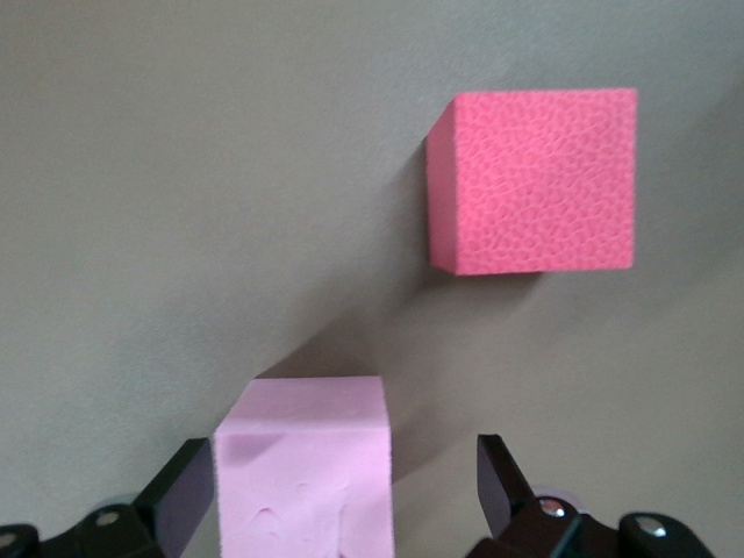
If you read the photo like a line of Hebrew text, does the red cube @ <536, 179> come before or after the middle? -> before
If the picture were mirrored top-to-bottom, would the loose pink block @ <307, 471> then sit nearer the top edge than the red cube @ <536, 179>? -> yes
Wiping the photo from its right edge toward its left edge, which gets reached sooner, the red cube @ <536, 179> or the loose pink block @ <307, 471>? -> the red cube
Using the usual image convention with the origin at the top-left corner, which has a smaller row index: the loose pink block @ <307, 471> or the red cube @ <536, 179>? -> the red cube
